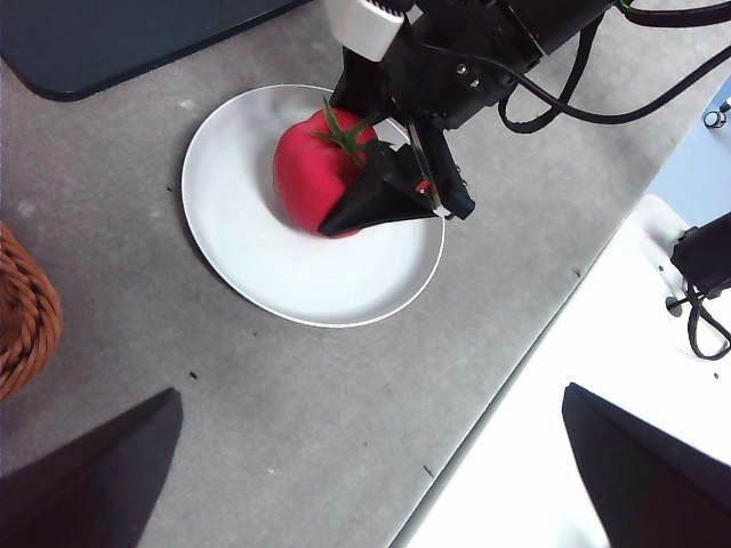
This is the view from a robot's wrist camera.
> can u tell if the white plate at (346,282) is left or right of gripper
left
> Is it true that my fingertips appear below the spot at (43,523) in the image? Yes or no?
no
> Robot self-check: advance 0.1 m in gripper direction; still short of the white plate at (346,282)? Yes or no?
yes
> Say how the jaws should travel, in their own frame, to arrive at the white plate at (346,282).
left: 0.020 m / down: 0.060 m / forward: 0.230 m
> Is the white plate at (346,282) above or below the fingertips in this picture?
above
